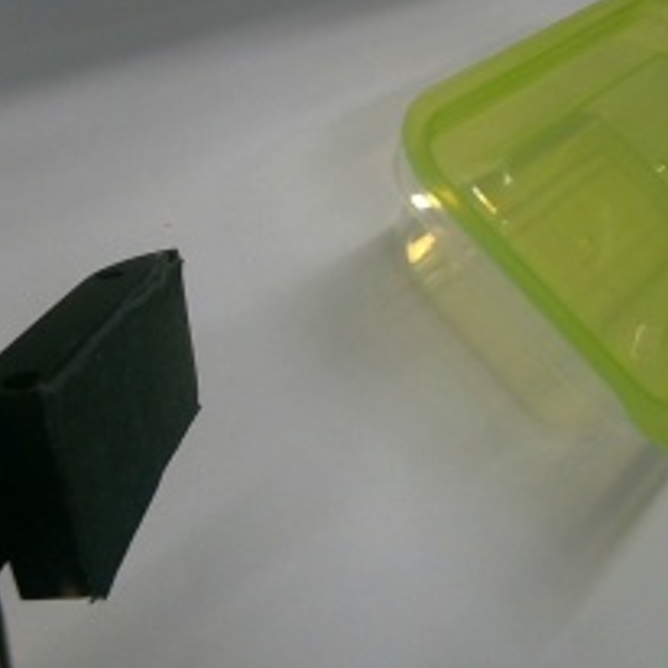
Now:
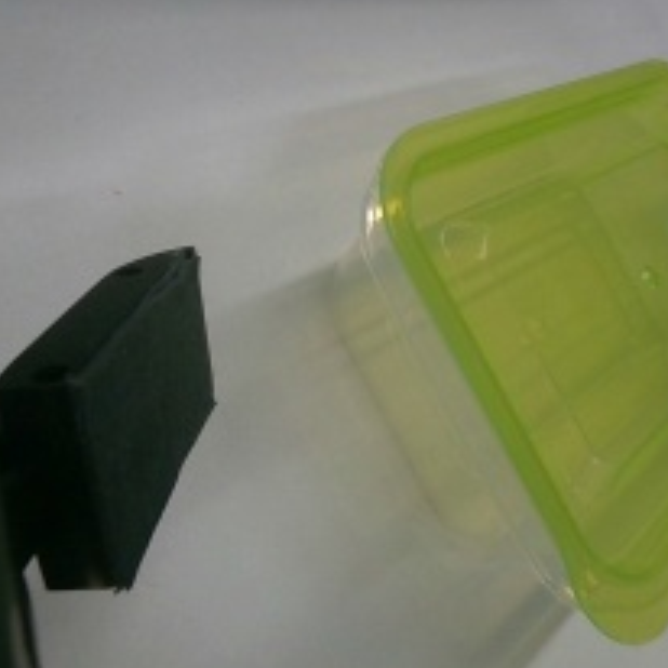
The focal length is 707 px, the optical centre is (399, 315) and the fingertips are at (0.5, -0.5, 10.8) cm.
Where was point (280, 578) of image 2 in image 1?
[386, 487]
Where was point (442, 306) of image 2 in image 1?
[493, 243]
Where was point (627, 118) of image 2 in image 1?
[621, 40]
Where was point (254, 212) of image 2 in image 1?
[307, 204]
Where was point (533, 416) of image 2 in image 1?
[598, 322]
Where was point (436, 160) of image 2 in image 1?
[447, 117]
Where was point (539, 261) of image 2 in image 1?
[578, 186]
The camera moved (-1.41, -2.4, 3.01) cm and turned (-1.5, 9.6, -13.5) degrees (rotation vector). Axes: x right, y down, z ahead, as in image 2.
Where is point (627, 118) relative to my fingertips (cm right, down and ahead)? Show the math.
Match in image 1: (621, 40)
Lens distortion: small
With the camera's turn undone = (621, 40) rotated by (1.5, -9.6, 13.5) degrees = (556, 75)
Disparity in x = 556 − 627 = -71 px
Pixels from centre = 556 − 399 = 157 px
Depth = (focal length × move right − pixels from centre × move ahead) / disparity = (707 × (-1.41) − 157 × 3.01) / (-71) = (-996.87 − 472.57) / (-71) = -1469.44 / (-71) = 20.7 cm
Right of the camera = (x − centre x) × depth / focal length = (627 − 399) × 20.7 / 707 = 6.7 cm
Down from the camera = (y − centre y) × depth / focal length = (118 − 315) × 20.7 / 707 = -5.8 cm
From the fingertips = (right, down, depth) − fingertips = (6.7, -5.8, 20.7) − (0.5, -0.5, 10.8) = (6.2, -5.3, 9.9) cm
Between the fingers? no
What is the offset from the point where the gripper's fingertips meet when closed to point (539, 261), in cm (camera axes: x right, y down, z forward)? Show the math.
Match in image 1: (578, 186)
Lens distortion: small
With the camera's turn undone = (578, 186) rotated by (1.5, -9.6, 13.5) degrees = (484, 202)
Disparity in y = 202 − 261 = -59 px
Pixels from centre = 202 − 315 = -113 px
Depth = (focal length × move down − pixels from centre × move ahead) / disparity = (707 × (-2.4) − (-113) × 3.01) / (-59) = (-1696.8 − (-340.13)) / (-59) = -1356.67 / (-59) = 23.0 cm
Right of the camera = (x − centre x) × depth / focal length = (539 − 399) × 23.0 / 707 = 4.6 cm
Down from the camera = (y − centre y) × depth / focal length = (261 − 315) × 23.0 / 707 = -1.8 cm
From the fingertips = (right, down, depth) − fingertips = (4.6, -1.8, 23.0) − (0.5, -0.5, 10.8) = (4.1, -1.3, 12.2) cm
Between the fingers? no
